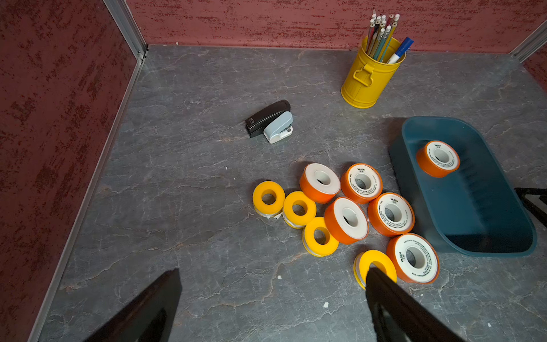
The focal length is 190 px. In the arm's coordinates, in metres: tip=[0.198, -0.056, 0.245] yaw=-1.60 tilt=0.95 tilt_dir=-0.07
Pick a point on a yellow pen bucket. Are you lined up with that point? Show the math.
Yellow pen bucket: pixel (369, 76)
Going straight down, the gripper lands at: (263, 277)
Error right in the image ≈ 0.216 m
Error up in the image ≈ 0.348 m
Image right, in the arm's axes = (cos(yaw), sin(yaw)) = (cos(-1.60), sin(-1.60)) = (-0.029, -1.000)
Image up, in the arm's axes = (-sin(yaw), cos(yaw)) = (1.000, -0.029)
Move = error right · image right + error up · image up = 0.216 · (-0.029, -1.000) + 0.348 · (1.000, -0.029) = (0.342, -0.226) m
New position = tip + move = (0.198, -0.056) + (0.342, -0.226) = (0.540, -0.282) m
Length of the move = √(0.342² + (-0.226)²) = 0.410 m
Lined up (within 0.02 m)? 0.410 ≥ 0.02, so no
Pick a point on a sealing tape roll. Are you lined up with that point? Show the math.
Sealing tape roll: pixel (422, 273)
Going straight down, the gripper lands at: (263, 277)
Error right in the image ≈ 0.249 m
Error up in the image ≈ 0.003 m
Image right, in the arm's axes = (cos(yaw), sin(yaw)) = (cos(-1.60), sin(-1.60)) = (-0.029, -1.000)
Image up, in the arm's axes = (-sin(yaw), cos(yaw)) = (1.000, -0.029)
Move = error right · image right + error up · image up = 0.249 · (-0.029, -1.000) + 0.003 · (1.000, -0.029) = (-0.004, -0.249) m
New position = tip + move = (0.198, -0.056) + (-0.004, -0.249) = (0.194, -0.305) m
Length of the move = √((-0.004)² + (-0.249)²) = 0.249 m
Lined up (within 0.02 m)? 0.249 ≥ 0.02, so no
